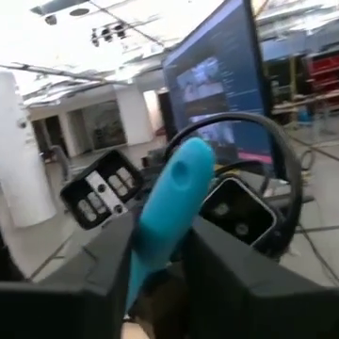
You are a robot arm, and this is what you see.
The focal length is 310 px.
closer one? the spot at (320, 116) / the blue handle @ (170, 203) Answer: The blue handle @ (170, 203)
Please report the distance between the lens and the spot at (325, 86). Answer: 5.48m
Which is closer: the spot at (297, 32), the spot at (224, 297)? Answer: The spot at (224, 297)
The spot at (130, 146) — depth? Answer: 5.40m
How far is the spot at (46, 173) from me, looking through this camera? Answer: 4.51m
